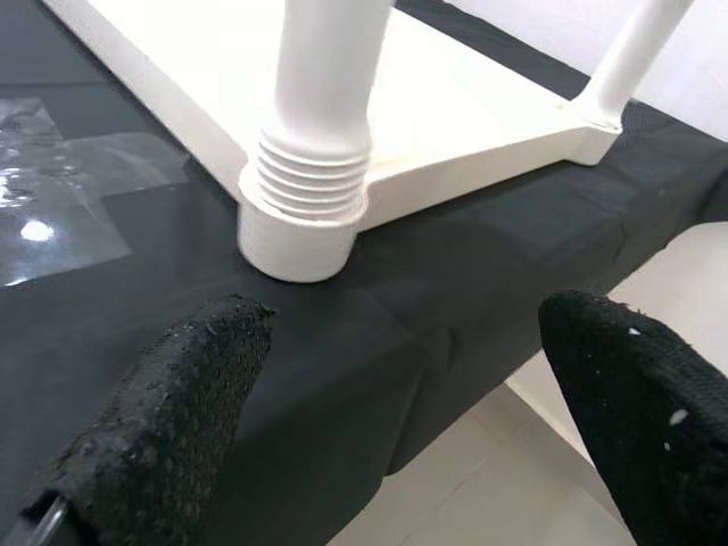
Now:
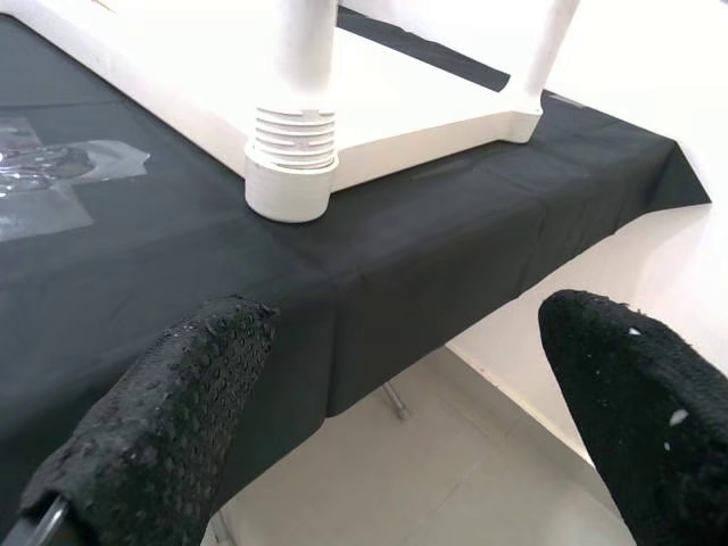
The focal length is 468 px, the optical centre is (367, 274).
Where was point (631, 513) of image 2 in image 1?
on the gripper
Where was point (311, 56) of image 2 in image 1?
moved
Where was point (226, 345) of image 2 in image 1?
on the gripper
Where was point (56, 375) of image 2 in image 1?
hidden
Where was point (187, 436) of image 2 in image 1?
on the gripper
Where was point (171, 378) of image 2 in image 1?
on the gripper
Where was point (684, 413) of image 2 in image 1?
on the gripper
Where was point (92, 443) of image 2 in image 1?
on the gripper
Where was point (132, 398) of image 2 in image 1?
on the gripper
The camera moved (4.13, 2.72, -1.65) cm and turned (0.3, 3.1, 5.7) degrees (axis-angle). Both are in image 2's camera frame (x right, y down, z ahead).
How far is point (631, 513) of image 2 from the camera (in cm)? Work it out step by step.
Same point in image 1: it moves with the camera, so can't triangulate
Estimated depth ≈ 7.1 cm
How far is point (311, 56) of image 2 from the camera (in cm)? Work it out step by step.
Same point in image 1: it moved, so can't triangulate
Estimated depth ≈ 23.7 cm
